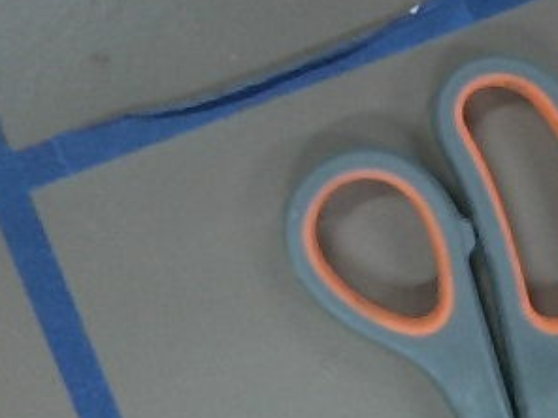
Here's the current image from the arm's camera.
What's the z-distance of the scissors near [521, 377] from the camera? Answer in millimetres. 204 millimetres
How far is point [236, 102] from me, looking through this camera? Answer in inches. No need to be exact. 8 inches
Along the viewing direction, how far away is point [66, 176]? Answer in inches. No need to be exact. 9 inches
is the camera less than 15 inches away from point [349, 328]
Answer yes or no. yes
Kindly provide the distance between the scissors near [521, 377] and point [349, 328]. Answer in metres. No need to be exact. 0.04 metres
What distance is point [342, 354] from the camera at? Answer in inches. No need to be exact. 9 inches
